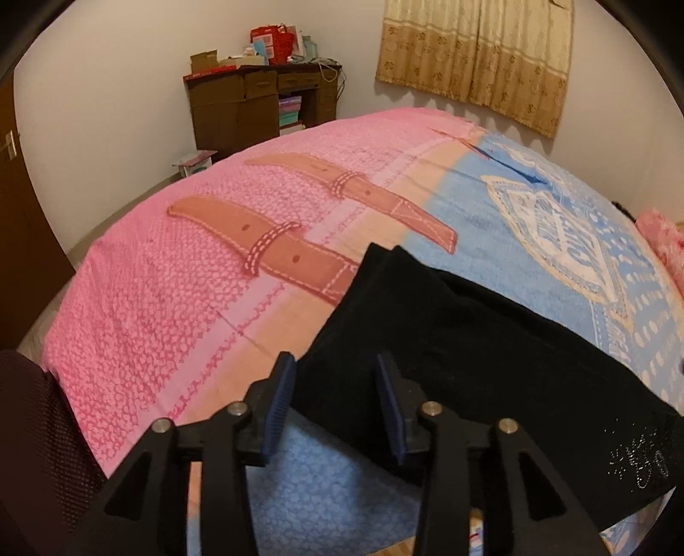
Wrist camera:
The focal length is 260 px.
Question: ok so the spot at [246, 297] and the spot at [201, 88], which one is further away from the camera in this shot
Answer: The spot at [201, 88]

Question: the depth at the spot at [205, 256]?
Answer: 19.3 cm

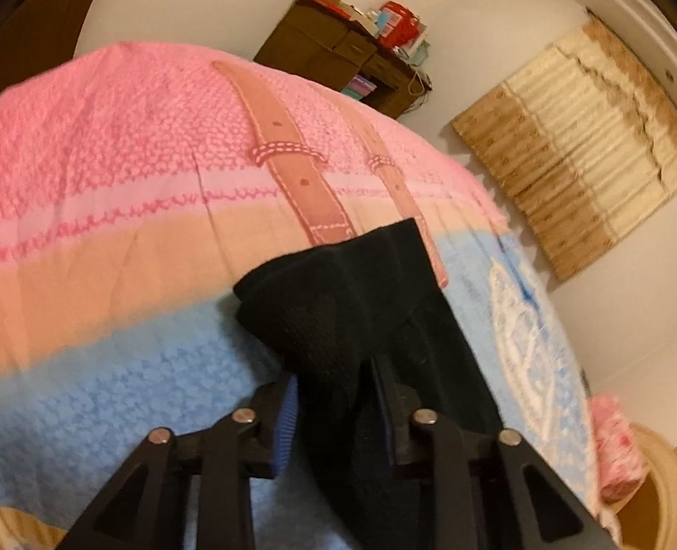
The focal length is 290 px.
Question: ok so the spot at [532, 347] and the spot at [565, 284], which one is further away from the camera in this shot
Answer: The spot at [565, 284]

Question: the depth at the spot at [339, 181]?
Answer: 20.3 cm

